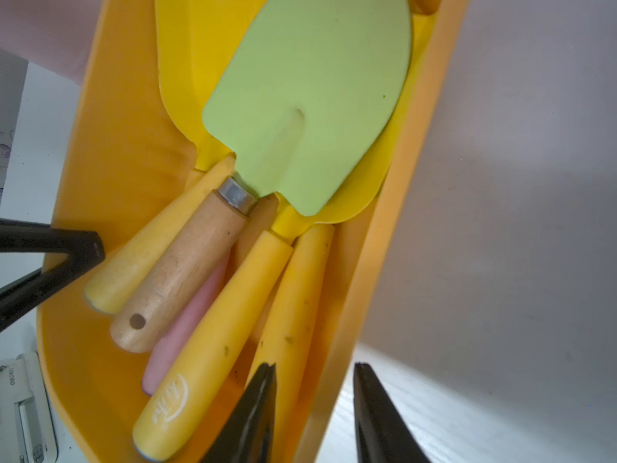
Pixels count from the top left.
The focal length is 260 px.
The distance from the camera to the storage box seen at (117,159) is 15.0 centimeters.
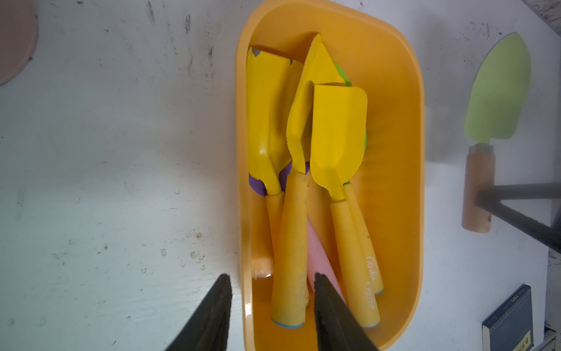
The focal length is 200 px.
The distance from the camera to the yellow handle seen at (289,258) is 14.7 centimeters.
